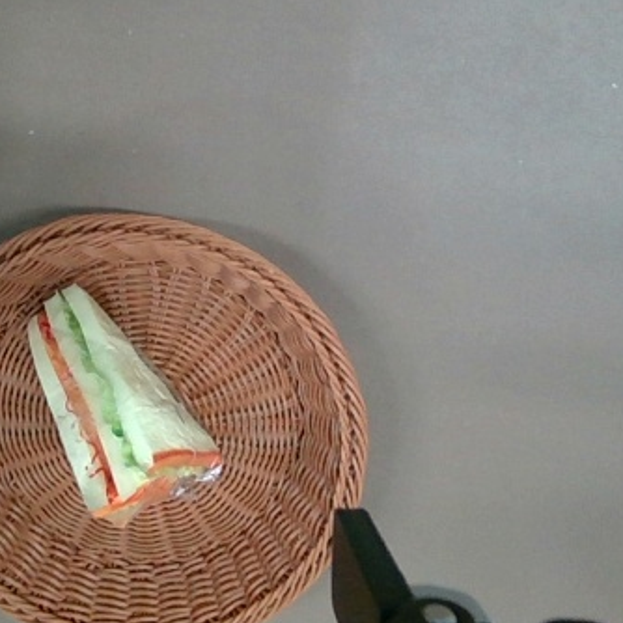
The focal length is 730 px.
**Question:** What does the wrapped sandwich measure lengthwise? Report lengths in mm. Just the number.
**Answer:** 143

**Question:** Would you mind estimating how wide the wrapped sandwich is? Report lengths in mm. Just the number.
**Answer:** 68

